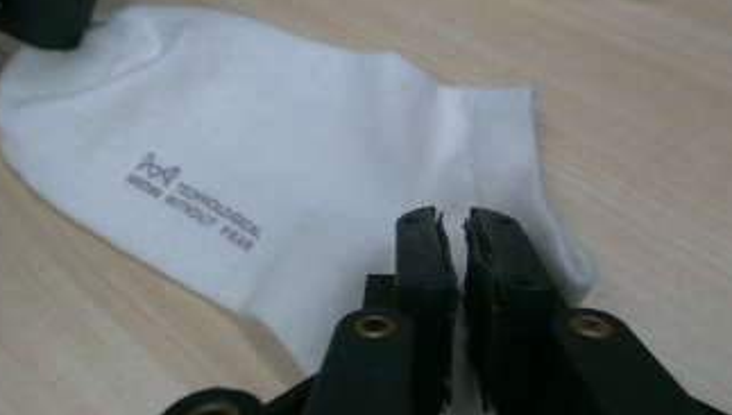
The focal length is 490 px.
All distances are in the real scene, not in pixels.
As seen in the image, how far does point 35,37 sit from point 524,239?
152mm

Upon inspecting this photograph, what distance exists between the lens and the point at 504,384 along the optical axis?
2.82 inches

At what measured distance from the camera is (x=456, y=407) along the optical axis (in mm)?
83

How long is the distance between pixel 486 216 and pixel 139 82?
0.115 meters

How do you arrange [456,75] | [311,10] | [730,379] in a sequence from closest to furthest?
[730,379]
[456,75]
[311,10]

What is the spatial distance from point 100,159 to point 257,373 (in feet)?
0.260

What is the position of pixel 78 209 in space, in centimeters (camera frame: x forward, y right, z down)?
(14.0, -7.7, 0.1)

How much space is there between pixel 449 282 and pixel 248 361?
0.061 m

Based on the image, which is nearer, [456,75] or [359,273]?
[359,273]

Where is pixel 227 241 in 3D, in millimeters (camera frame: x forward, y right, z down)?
(112, -30, 8)

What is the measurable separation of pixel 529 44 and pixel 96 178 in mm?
131

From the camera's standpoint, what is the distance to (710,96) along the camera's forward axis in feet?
0.425

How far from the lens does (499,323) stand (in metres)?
0.070

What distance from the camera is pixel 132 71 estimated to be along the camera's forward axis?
0.155m

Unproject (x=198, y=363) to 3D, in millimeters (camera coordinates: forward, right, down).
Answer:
(116, -38, 36)

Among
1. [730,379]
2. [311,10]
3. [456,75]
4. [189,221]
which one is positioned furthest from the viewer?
[311,10]

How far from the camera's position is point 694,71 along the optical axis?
0.440 ft

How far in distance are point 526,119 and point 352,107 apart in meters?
0.046

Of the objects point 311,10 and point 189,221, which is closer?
point 189,221

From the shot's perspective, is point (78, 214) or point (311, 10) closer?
point (78, 214)

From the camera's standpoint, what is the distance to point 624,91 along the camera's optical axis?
0.134 metres

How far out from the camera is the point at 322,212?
10.9cm

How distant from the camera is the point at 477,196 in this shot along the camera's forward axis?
0.338 feet
